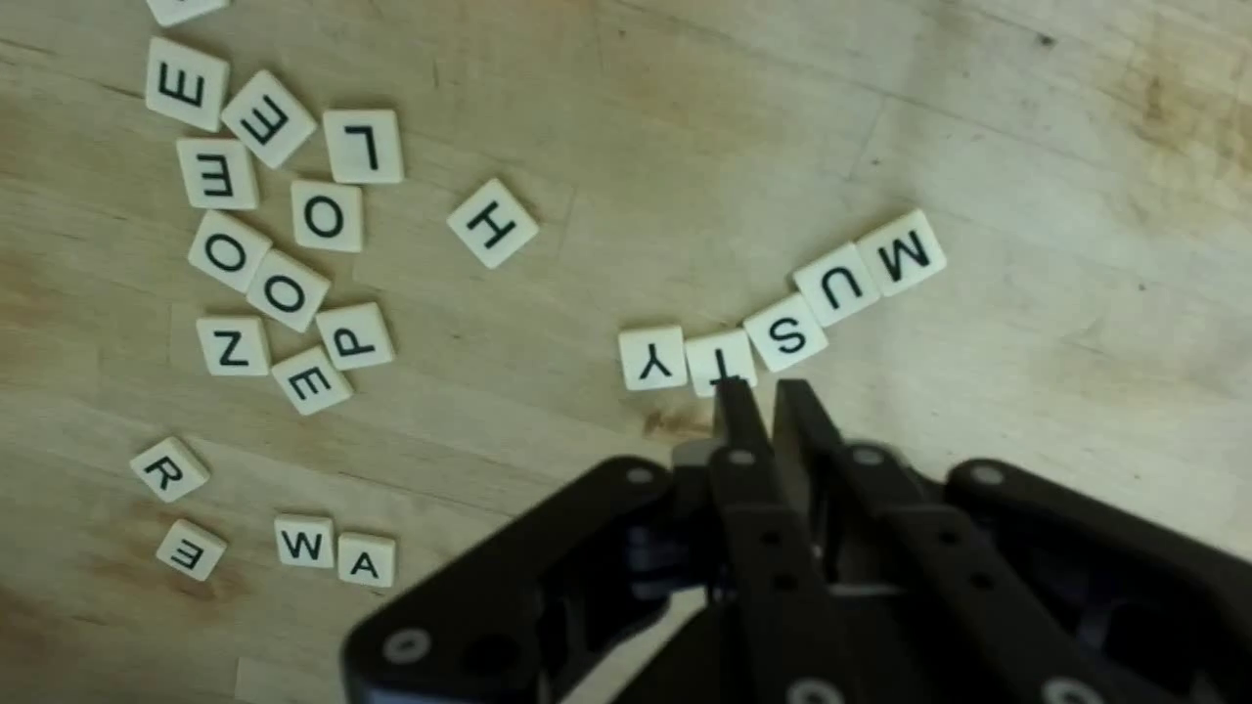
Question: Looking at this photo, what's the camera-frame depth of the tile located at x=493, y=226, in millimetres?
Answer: about 200 mm

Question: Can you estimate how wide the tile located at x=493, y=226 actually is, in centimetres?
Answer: about 1.9 cm

